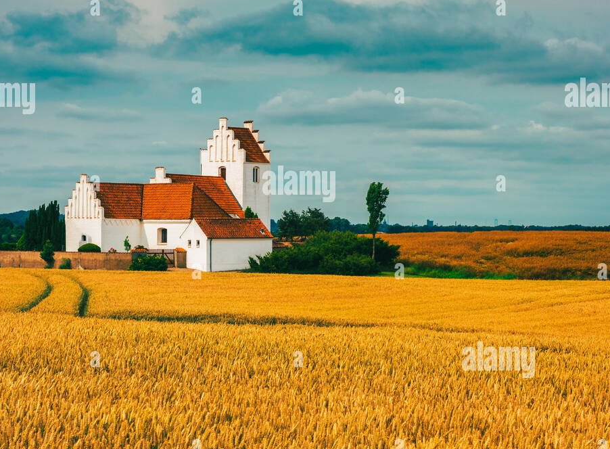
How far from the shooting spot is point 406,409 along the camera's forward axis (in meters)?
8.48

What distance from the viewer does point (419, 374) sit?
11684 mm

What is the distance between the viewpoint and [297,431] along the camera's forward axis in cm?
721

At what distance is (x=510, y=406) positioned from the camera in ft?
29.4

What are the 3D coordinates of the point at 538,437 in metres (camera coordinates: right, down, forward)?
(2.59, 2.37, 7.29)

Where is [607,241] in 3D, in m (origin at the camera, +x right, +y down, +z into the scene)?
(29.77, 1.70, 64.31)

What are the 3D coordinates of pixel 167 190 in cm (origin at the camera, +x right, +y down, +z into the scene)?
(-1406, -348, 6627)

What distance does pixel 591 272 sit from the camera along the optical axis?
167 ft

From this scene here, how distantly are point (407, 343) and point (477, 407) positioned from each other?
23.5 feet

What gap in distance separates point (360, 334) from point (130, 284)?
2540cm

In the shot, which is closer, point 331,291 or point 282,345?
point 282,345

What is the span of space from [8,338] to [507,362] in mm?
10928

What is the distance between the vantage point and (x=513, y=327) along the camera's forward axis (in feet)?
81.0

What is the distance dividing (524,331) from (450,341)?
301 inches

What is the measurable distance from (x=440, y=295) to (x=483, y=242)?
1361 inches

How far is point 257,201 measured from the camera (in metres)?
78.1

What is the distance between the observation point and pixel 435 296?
120ft

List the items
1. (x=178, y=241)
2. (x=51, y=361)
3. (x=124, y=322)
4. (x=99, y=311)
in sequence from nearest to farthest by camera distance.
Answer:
1. (x=51, y=361)
2. (x=124, y=322)
3. (x=99, y=311)
4. (x=178, y=241)

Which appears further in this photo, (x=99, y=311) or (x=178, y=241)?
(x=178, y=241)

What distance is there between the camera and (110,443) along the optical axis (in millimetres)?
6494

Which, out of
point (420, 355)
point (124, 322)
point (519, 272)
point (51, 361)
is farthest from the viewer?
point (519, 272)

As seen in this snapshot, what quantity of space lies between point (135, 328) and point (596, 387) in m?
11.5

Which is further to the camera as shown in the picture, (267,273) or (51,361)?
(267,273)
